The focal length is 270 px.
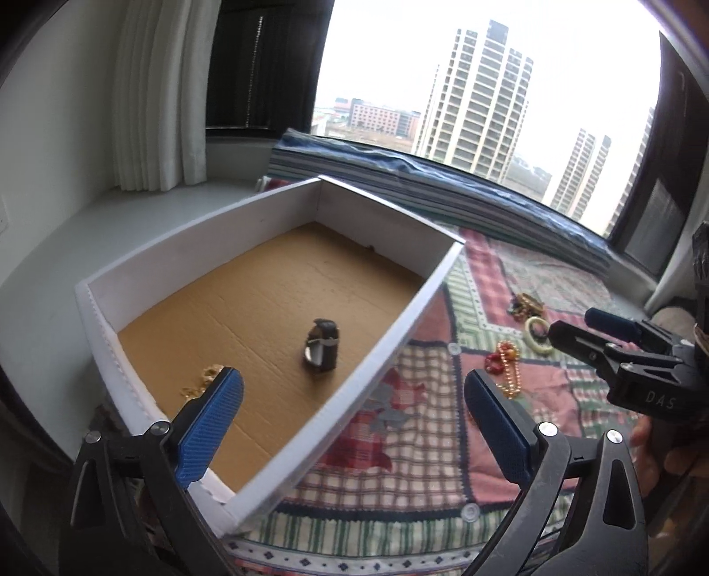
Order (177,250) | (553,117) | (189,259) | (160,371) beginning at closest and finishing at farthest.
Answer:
(160,371)
(177,250)
(189,259)
(553,117)

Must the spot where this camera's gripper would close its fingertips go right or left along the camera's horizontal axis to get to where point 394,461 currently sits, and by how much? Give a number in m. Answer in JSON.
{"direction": "right", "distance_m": 0.043}

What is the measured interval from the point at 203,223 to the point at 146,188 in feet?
1.77

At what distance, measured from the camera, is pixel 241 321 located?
344 mm

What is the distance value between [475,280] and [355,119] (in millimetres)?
603

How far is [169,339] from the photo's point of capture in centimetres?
29.4

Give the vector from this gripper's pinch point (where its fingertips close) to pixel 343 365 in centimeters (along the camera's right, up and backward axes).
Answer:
(-1.0, -5.3, -19.5)

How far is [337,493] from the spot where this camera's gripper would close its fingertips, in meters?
0.18

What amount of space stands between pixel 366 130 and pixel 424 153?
0.653ft

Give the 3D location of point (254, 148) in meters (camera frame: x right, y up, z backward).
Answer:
(-0.277, 0.410, -0.662)

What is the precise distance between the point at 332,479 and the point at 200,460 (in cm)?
20.1

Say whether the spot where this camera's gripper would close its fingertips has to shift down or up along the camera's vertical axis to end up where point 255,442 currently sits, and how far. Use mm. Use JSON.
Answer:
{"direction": "down", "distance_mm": 115}

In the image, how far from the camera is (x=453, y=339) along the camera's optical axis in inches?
15.49

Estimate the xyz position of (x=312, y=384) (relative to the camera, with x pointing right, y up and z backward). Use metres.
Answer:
(-0.045, -0.104, -0.299)

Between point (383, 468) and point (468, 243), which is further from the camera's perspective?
point (468, 243)

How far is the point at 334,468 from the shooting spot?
23.1 cm

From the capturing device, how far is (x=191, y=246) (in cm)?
34.0

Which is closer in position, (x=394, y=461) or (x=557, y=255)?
(x=394, y=461)

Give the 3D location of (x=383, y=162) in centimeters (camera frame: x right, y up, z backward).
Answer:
(8.2, 34.6, -66.4)

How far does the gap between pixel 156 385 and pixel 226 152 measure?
2.250 feet

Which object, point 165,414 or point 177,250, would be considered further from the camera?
point 177,250

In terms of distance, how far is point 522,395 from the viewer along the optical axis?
33.0 cm

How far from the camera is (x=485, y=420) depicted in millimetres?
86

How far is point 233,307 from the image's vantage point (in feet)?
1.17

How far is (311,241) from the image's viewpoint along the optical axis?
0.51 metres

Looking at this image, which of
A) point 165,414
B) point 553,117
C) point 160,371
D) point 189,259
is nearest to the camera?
point 165,414

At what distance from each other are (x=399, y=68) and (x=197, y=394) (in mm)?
914
